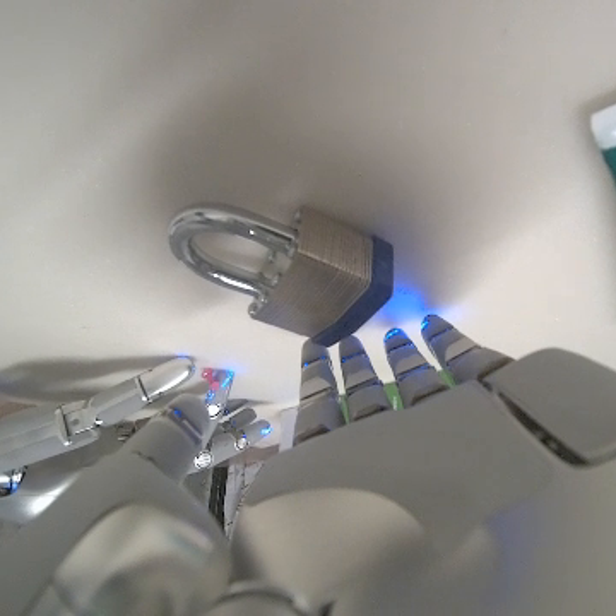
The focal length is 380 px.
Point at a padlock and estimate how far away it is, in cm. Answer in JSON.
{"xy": [284, 274], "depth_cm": 12.0}
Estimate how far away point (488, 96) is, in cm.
9.1
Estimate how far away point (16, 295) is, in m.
0.162
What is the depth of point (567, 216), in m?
0.131
